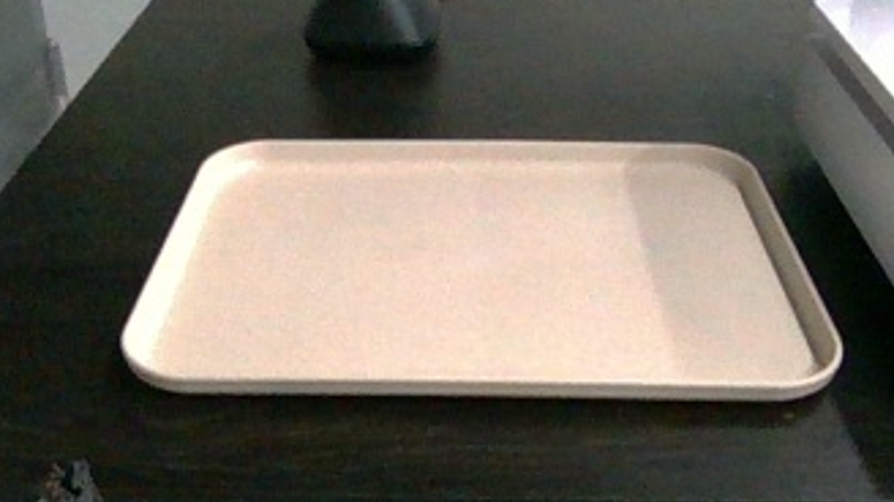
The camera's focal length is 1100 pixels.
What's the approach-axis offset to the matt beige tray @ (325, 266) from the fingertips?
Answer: 0.379 meters
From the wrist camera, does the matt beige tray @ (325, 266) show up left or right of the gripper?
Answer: left
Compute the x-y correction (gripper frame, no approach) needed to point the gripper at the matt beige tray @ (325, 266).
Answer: 0.063 meters left, then 0.207 meters down
